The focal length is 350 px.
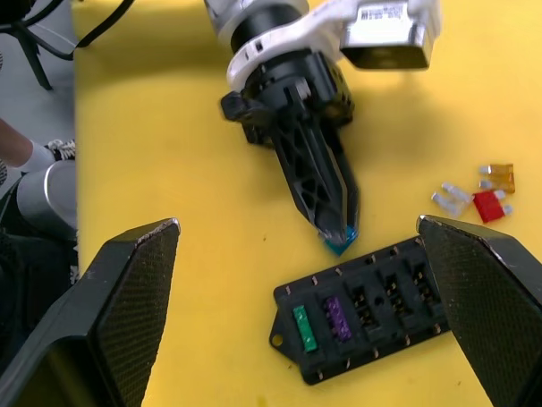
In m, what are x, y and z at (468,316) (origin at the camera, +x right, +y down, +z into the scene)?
(0.045, 0.026, 0.080)

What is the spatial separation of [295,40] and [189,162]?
95 mm

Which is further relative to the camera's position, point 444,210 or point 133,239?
point 444,210

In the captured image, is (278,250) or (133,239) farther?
(278,250)

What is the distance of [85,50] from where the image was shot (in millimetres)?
260

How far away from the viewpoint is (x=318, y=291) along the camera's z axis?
0.592 feet

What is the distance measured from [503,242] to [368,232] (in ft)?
0.418

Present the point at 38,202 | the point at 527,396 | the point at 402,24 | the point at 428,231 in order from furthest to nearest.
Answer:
the point at 38,202 > the point at 402,24 > the point at 428,231 > the point at 527,396

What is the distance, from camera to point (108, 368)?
0.061 meters

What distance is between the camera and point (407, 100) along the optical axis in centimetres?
22.7

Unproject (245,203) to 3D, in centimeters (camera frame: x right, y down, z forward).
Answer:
(-1.5, 0.0, 20.4)

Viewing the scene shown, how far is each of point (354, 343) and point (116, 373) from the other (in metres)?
0.134

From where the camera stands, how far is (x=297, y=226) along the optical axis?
0.199 meters

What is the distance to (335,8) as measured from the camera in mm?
174

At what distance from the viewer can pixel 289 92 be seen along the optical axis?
189mm

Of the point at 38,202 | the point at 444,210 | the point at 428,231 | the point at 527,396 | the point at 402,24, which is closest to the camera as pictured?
the point at 527,396

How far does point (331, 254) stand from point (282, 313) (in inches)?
1.65

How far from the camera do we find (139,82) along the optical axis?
24.6 centimetres

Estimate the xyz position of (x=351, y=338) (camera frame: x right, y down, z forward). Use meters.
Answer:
(0.039, 0.066, 0.172)

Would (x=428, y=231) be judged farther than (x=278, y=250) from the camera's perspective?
No

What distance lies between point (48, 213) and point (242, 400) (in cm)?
33.5

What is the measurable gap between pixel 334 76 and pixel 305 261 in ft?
0.343

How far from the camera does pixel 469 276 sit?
0.079m
